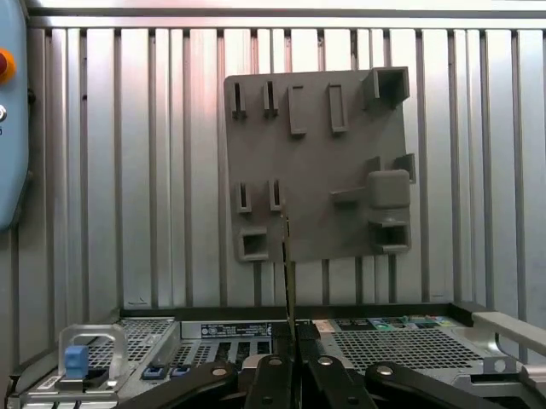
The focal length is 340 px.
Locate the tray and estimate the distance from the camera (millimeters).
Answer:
[324, 161], 389 millimeters

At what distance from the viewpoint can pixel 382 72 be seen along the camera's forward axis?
1.174 ft

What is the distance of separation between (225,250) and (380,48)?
30.2cm

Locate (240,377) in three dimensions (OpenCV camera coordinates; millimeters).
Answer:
(-10, 53, 106)

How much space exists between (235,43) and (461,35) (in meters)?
0.27

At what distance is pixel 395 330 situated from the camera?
0.34 metres

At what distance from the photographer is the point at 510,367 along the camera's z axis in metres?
0.24

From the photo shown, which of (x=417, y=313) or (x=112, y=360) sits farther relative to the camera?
(x=417, y=313)

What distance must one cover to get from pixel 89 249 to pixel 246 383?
1.133ft

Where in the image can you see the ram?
(288, 281)

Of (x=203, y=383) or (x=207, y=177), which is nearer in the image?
(x=203, y=383)

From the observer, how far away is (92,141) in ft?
1.27

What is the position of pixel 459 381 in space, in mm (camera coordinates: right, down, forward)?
(135, 124, 241)

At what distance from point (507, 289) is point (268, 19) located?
1.411 ft

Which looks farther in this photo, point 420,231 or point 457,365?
point 420,231

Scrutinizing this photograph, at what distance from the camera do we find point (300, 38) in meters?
0.40

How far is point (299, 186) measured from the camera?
0.39 metres

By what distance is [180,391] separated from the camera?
9.1 cm

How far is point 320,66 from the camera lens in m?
0.41
